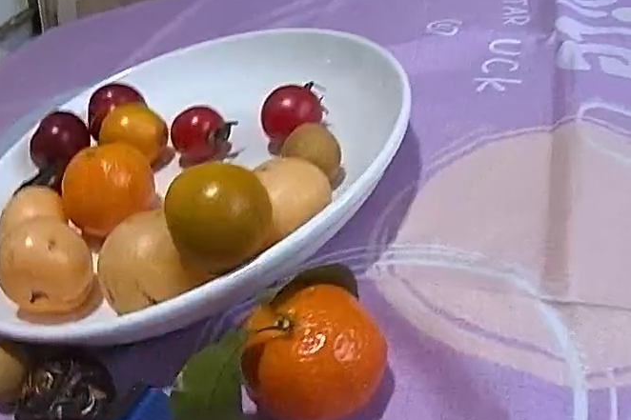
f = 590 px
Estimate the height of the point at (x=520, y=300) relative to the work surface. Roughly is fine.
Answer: It's 0 centimetres up.
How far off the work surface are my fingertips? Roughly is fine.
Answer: The drop is 5 centimetres.
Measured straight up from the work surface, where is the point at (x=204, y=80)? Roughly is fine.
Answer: It's 2 centimetres up.
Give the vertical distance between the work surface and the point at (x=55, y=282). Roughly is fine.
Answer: Its height is 3 centimetres.
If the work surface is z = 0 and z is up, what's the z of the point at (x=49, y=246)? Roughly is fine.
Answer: It's 4 centimetres up.
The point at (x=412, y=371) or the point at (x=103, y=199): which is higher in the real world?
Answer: It's the point at (x=103, y=199).
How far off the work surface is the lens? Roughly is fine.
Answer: The camera is at 16 centimetres.
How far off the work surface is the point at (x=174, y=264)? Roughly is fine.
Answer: It's 4 centimetres up.
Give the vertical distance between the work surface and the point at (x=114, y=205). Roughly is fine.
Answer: It's 3 centimetres up.
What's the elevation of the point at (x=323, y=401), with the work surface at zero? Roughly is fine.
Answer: It's 2 centimetres up.
